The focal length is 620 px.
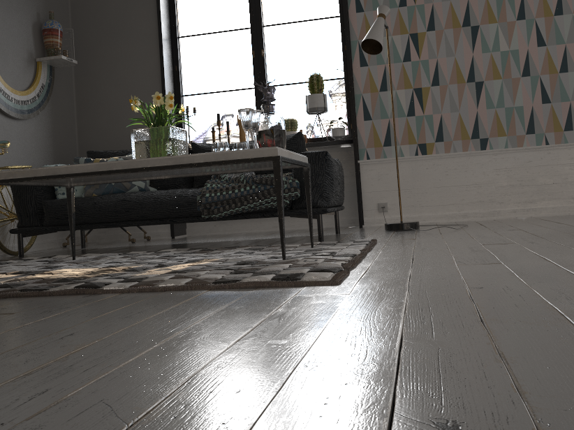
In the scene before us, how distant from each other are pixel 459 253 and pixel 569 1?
3.56 metres

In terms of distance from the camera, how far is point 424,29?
535 centimetres

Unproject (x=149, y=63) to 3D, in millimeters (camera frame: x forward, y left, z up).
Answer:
(5908, 1328, 1463)

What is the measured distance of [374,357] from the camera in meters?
1.02

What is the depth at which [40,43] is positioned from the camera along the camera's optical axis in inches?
219

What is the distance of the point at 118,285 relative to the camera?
2163mm

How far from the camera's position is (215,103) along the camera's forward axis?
38.1 meters

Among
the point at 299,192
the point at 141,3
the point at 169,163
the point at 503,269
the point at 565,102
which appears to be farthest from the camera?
the point at 141,3

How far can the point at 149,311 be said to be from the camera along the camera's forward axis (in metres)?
1.66

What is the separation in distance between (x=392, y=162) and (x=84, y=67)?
317cm

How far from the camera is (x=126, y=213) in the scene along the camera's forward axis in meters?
4.14

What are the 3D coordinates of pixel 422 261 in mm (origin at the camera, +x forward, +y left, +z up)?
(2416, -528, -180)

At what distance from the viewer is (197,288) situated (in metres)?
2.02

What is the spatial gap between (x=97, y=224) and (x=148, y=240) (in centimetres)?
162

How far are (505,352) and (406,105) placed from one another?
4610 millimetres

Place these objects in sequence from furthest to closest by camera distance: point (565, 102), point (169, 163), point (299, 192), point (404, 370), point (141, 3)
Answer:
point (141, 3)
point (565, 102)
point (299, 192)
point (169, 163)
point (404, 370)

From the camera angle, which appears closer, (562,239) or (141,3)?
(562,239)

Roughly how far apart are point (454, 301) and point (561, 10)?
4517 millimetres

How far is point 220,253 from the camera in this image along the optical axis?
3.35m

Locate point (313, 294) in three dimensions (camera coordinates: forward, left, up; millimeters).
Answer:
(1755, -76, -224)

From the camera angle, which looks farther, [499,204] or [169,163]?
[499,204]

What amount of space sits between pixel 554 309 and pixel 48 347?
1.05 m

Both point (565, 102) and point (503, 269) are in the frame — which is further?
point (565, 102)
